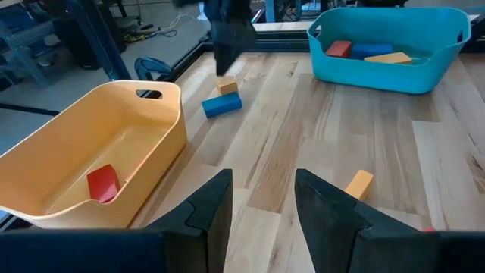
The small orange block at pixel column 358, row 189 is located 0.148 m from the end effector's fingertips.
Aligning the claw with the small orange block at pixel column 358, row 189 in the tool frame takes 0.093 m right and 0.063 m down.
